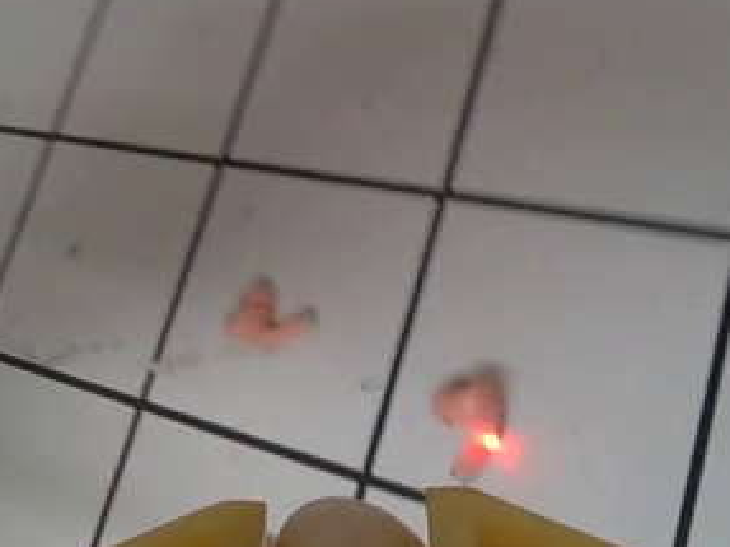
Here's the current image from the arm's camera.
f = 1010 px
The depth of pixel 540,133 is 34.4 cm.
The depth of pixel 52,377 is 41.1 cm.
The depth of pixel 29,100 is 46.6 cm.
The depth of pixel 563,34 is 35.0 cm.
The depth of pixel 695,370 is 30.2 cm.
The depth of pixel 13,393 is 41.8 cm.
